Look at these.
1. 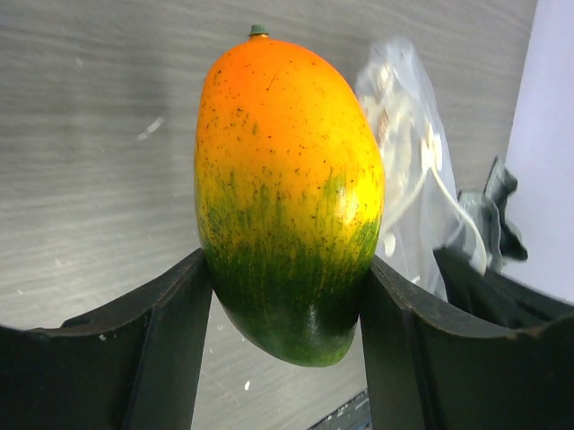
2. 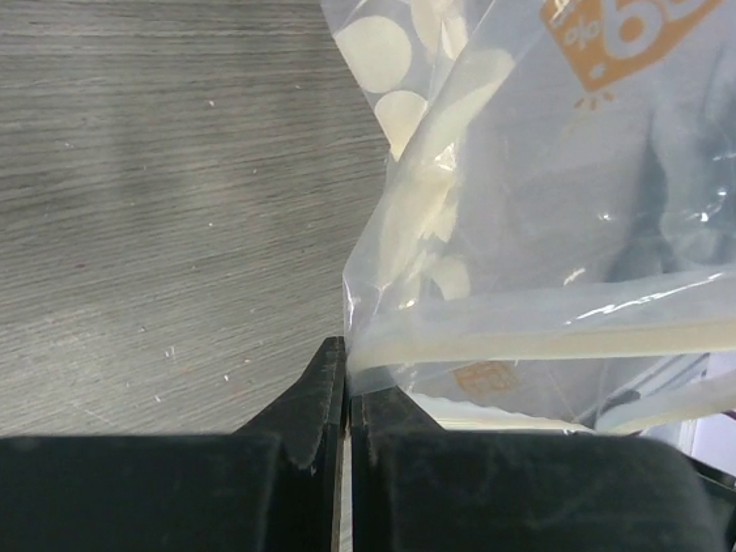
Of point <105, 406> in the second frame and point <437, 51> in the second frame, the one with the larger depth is point <105, 406> in the second frame.
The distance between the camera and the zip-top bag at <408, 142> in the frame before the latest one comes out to 39.8 centimeters.
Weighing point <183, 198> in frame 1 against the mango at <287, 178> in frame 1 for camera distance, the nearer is the mango at <287, 178> in frame 1.
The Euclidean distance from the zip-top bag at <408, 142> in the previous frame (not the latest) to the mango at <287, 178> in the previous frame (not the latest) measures 34.2 centimeters.
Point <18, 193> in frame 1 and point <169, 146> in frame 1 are 9.7 centimeters apart.
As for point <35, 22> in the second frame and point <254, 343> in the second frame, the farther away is point <254, 343> in the second frame.
